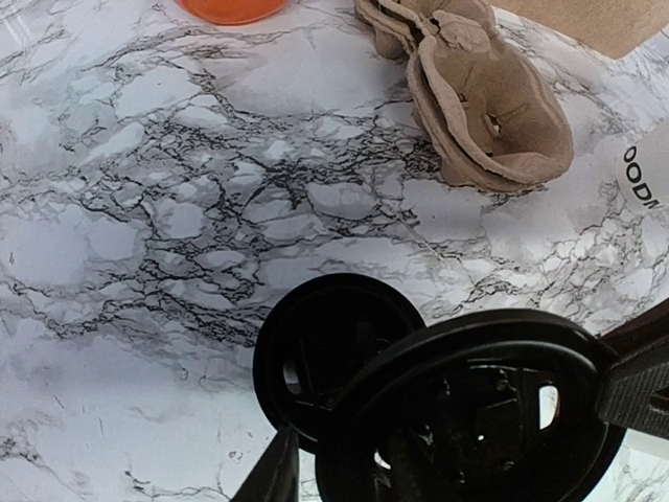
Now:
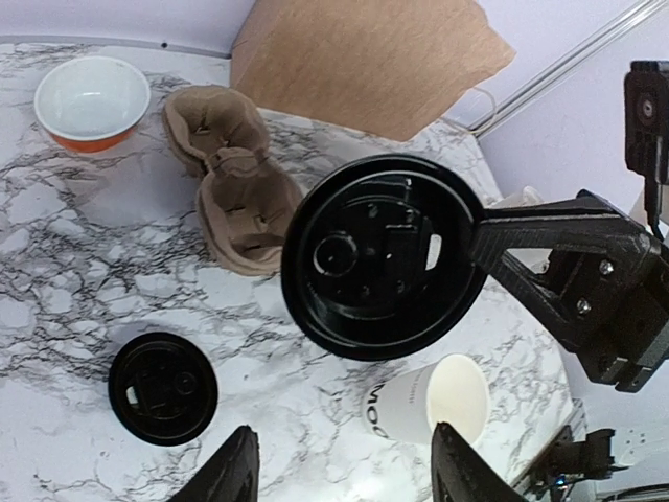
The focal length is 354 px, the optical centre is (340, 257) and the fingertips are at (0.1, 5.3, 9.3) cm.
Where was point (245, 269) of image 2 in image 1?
[492, 179]
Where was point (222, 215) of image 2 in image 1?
[453, 95]
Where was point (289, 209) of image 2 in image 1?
[535, 105]
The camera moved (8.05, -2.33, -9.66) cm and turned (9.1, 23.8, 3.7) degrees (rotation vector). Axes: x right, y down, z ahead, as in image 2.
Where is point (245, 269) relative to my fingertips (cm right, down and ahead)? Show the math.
Match in image 1: (492, 179)
Lens distortion: too large to triangulate
Depth: about 28.6 cm
Right of the camera: about -7.9 cm
Down from the camera: about 1.0 cm
From the fingertips = (right, down, depth) - fingertips = (-7.9, 1.0, 28.6) - (0.1, 5.3, 9.3) = (-8.0, -4.3, 19.3) cm
Between the fingers? no
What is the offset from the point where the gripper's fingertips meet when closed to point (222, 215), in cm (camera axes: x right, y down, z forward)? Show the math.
Match in image 1: (453, 95)
Lens distortion: too large to triangulate
Depth: about 28.6 cm
Right of the camera: about -10.0 cm
Down from the camera: about -3.5 cm
From the fingertips = (right, down, depth) - fingertips = (-10.0, -3.5, 28.6) - (0.1, 5.3, 9.3) = (-10.1, -8.8, 19.3) cm
Between the fingers? no
